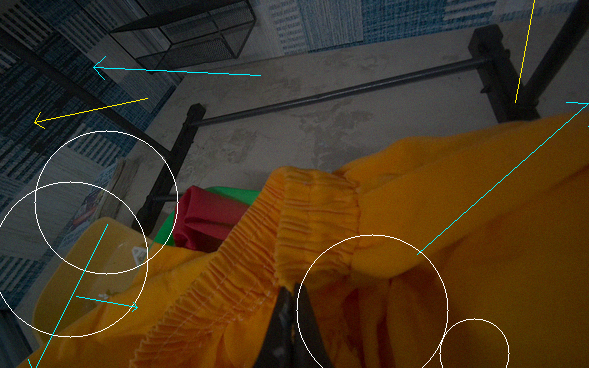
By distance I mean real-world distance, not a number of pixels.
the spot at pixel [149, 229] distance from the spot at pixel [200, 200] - 25.8 centimetres
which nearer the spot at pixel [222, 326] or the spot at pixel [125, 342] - The spot at pixel [222, 326]
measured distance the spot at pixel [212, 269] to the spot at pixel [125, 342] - 12.3 centimetres
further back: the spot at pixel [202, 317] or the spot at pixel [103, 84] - The spot at pixel [103, 84]
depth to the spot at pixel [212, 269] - 12.1 centimetres
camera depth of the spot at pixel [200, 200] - 22.0 centimetres
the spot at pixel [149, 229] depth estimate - 39.7 centimetres
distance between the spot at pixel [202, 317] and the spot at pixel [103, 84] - 74.3 centimetres
